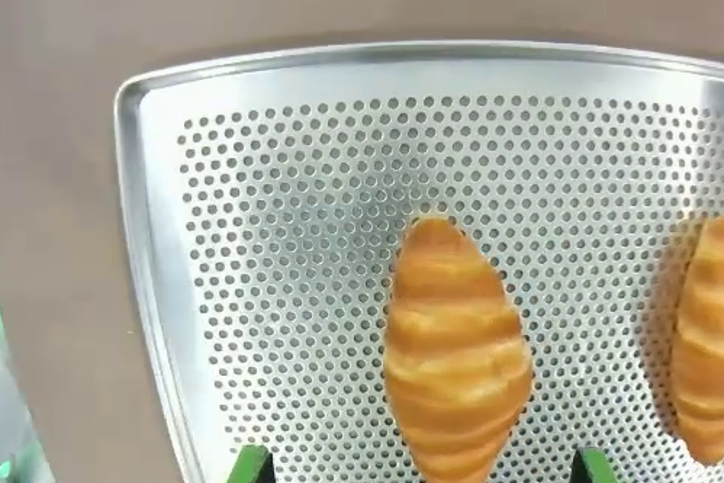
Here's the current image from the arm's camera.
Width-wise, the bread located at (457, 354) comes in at 6.4 cm.
